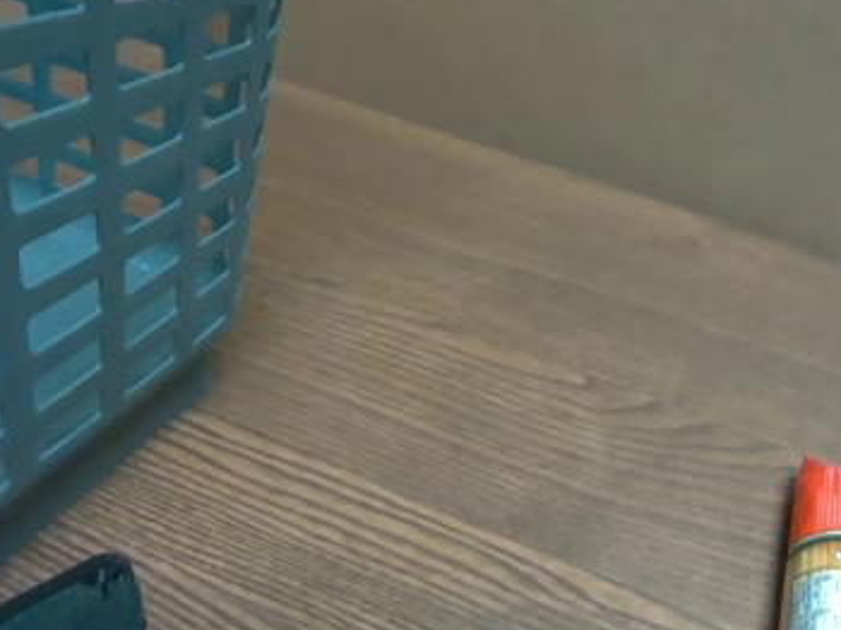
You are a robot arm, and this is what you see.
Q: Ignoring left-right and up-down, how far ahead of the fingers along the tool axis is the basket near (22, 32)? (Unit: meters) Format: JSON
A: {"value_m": 0.112}
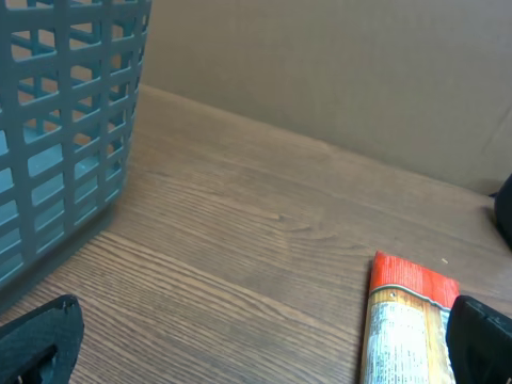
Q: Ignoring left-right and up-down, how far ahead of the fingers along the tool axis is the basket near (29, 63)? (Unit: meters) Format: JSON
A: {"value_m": 0.112}
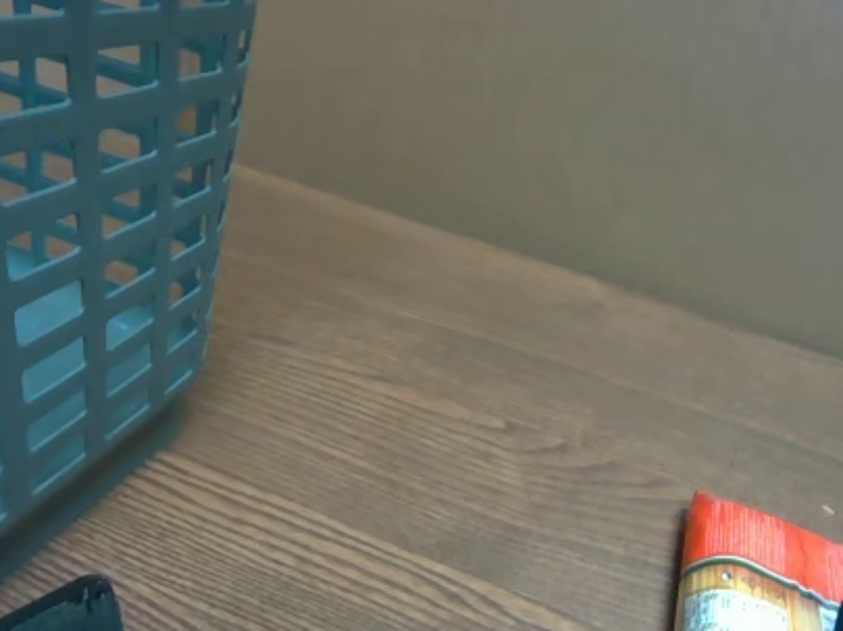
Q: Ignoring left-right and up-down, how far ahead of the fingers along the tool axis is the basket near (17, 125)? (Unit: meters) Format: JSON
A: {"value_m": 0.112}
